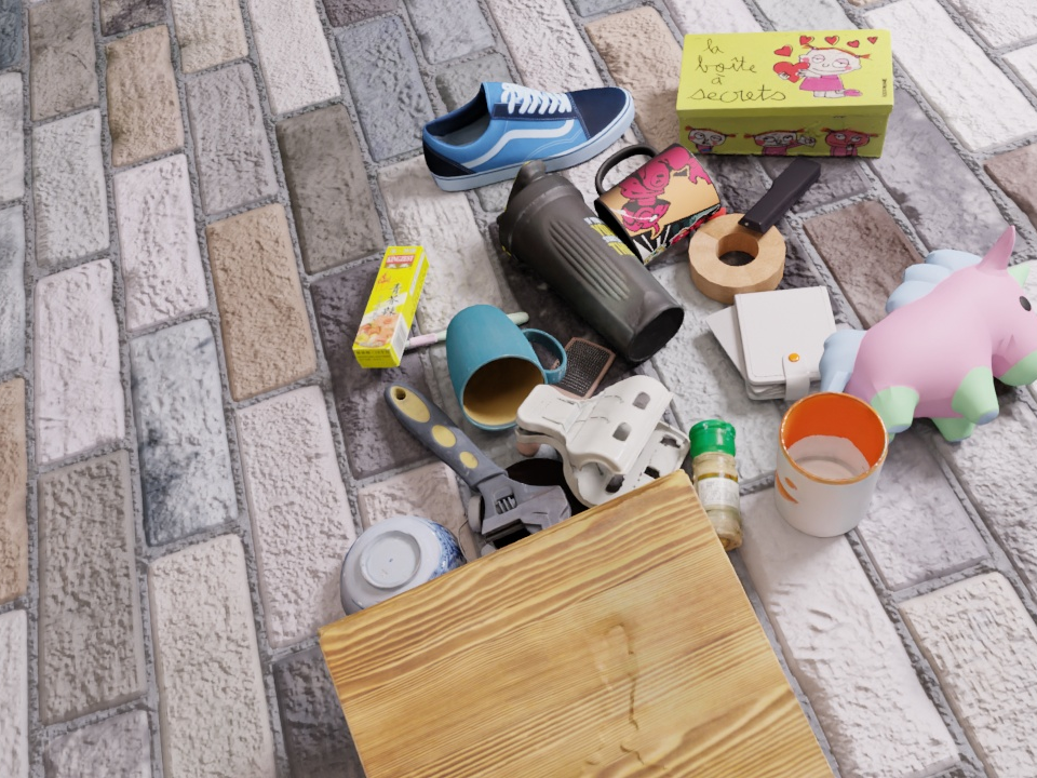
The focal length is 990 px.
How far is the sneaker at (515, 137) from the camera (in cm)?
107.7
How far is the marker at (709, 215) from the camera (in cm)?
103.7
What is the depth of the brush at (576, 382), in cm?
93.3
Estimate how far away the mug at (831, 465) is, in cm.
80.8
